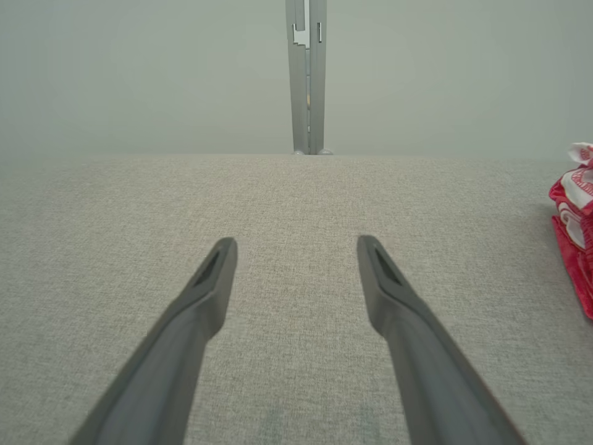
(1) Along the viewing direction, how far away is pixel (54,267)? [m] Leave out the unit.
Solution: 0.248
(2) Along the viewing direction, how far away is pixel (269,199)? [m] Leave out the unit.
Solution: 0.318
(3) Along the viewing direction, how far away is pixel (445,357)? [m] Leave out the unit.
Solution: 0.064
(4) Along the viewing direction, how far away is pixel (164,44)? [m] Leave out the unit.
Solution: 0.629
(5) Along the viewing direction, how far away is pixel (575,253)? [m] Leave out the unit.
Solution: 0.236
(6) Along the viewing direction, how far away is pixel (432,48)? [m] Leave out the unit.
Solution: 0.603
